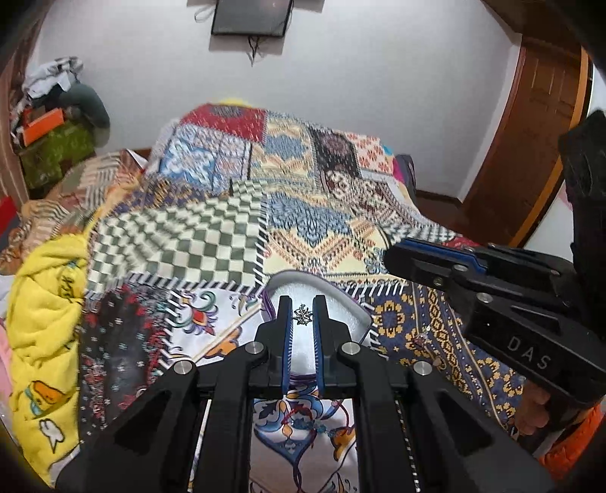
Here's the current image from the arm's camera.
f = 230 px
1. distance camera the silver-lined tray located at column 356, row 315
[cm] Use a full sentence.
The camera is separated from the silver-lined tray located at column 356, row 315 by 20.2 cm.
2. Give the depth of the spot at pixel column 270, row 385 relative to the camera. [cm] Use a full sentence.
Seen from the camera, the spot at pixel column 270, row 385 lies at a depth of 6.6 cm.
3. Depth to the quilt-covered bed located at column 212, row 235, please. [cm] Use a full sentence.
From the viewpoint of this photo, the quilt-covered bed located at column 212, row 235 is 23.6 cm away.
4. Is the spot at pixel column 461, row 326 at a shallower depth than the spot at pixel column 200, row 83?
Yes.
